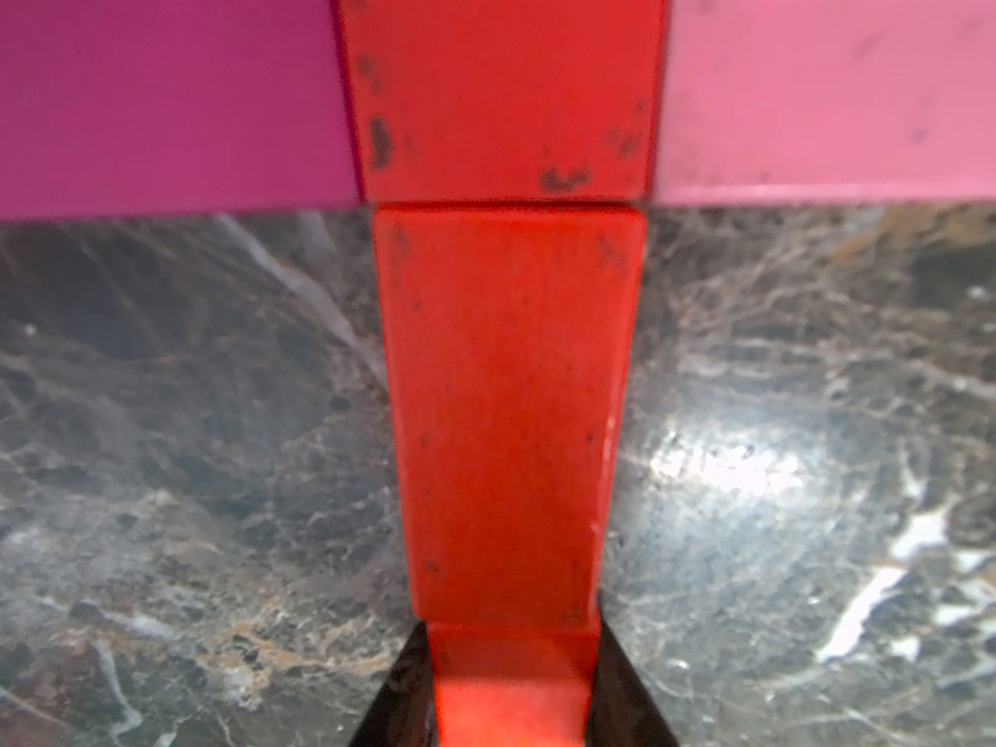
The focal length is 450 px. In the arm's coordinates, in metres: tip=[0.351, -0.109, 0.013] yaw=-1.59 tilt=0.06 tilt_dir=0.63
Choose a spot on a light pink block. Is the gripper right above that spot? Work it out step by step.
Light pink block: pixel (906, 96)
Where the gripper would land: (509, 642)
Gap right in the picture ≈ 0.038 m
Gap up in the picture ≈ 0.091 m
Picture right, in the arm's axes = (cos(yaw), sin(yaw)) = (cos(-1.59), sin(-1.59)) = (-0.019, -1.000)
Picture up, in the arm's axes = (-sin(yaw), cos(yaw)) = (1.000, -0.019)
Move = gap right × picture right + gap up × picture up = 0.038 × (-0.019, -1.000) + 0.091 × (1.000, -0.019) = (0.090, -0.040) m
Target = tip + move = (0.351, -0.109) + (0.090, -0.040) = (0.441, -0.149) m
Length of the move = √(0.090² + (-0.040)²) = 0.098 m
Lined up (within 0.02 m)? 0.098 ≥ 0.02, so no
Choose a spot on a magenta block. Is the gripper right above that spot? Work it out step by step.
Magenta block: pixel (107, 105)
Where the gripper would land: (509, 642)
Gap right in the picture ≈ -0.040 m
Gap up in the picture ≈ 0.091 m
Picture right, in the arm's axes = (cos(yaw), sin(yaw)) = (cos(-1.59), sin(-1.59)) = (-0.019, -1.000)
Picture up, in the arm's axes = (-sin(yaw), cos(yaw)) = (1.000, -0.019)
Move = gap right × picture right + gap up × picture up = -0.040 × (-0.019, -1.000) + 0.091 × (1.000, -0.019) = (0.092, 0.038) m
Target = tip + move = (0.351, -0.109) + (0.092, 0.038) = (0.443, -0.071) m
Length of the move = √(0.092² + 0.038²) = 0.100 m
Lined up (within 0.02 m)? 0.100 ≥ 0.02, so no
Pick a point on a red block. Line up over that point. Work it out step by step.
Red block: pixel (506, 415)
Where the gripper would land: (509, 642)
Gap right in the picture ≈ 0.001 m
Gap up in the picture ≈ 0.059 m
Picture right, in the arm's axes = (cos(yaw), sin(yaw)) = (cos(-1.59), sin(-1.59)) = (-0.019, -1.000)
Picture up, in the arm's axes = (-sin(yaw), cos(yaw)) = (1.000, -0.019)
Move = gap right × picture right + gap up × picture up = 0.001 × (-0.019, -1.000) + 0.059 × (1.000, -0.019) = (0.059, -0.002) m
Target = tip + move = (0.351, -0.109) + (0.059, -0.002) = (0.410, -0.111) m
Length of the move = √(0.059² + (-0.002)²) = 0.059 m
Lined up to begin with (within 0.02 m)? 0.059 ≥ 0.02, so no
